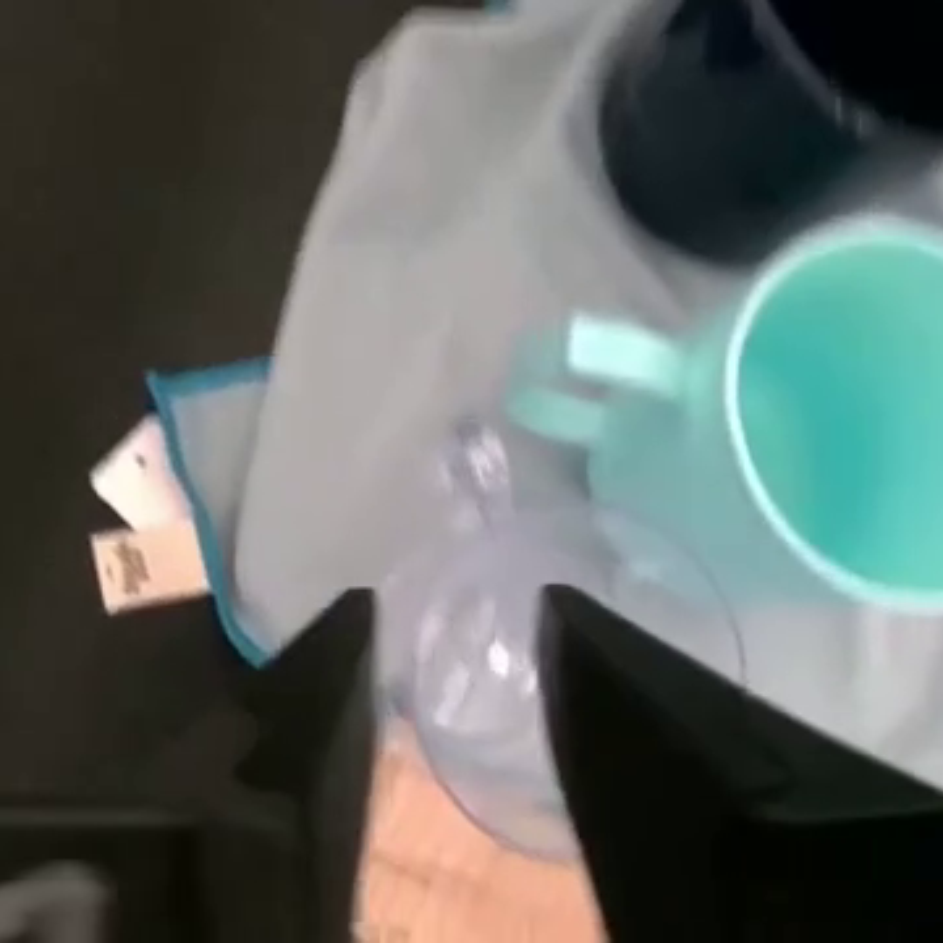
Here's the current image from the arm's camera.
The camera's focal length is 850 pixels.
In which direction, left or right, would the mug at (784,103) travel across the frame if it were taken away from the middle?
right
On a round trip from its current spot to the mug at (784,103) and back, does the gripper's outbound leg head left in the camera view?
no
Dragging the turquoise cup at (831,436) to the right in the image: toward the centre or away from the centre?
away from the centre
